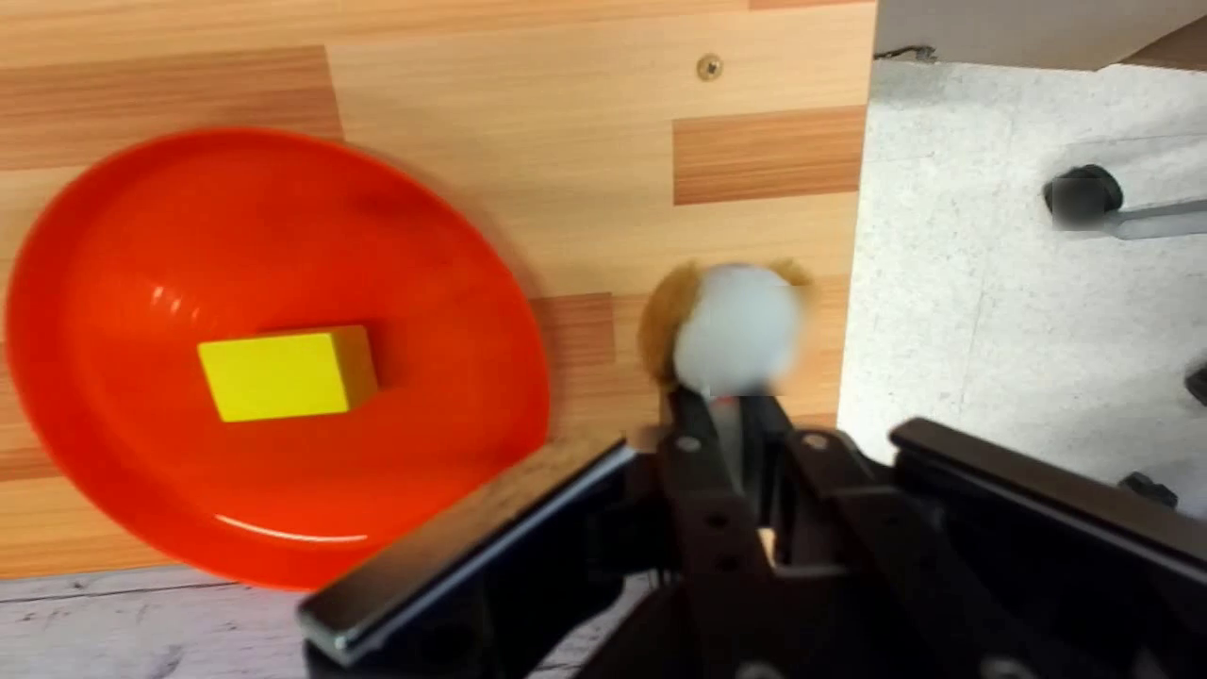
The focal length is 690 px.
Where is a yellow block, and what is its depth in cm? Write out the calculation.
Location: (274, 376)
Endpoints: (284, 332), (293, 417)
Size in the image = sqrt((293 - 284)**2 + (417 - 332)**2) = 85 px
Actual size ~ 2.9 cm
Depth = focal length * actual size / size in the image = 690 * 2.9 / 85 = 23.5 cm
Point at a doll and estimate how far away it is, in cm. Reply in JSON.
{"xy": [738, 324], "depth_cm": 15.8}
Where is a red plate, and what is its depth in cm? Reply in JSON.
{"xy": [453, 273], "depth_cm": 24.9}
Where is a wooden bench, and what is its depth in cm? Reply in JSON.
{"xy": [565, 198], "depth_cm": 24.5}
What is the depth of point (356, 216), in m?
0.24
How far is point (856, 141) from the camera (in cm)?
24.0
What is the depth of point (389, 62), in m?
0.23
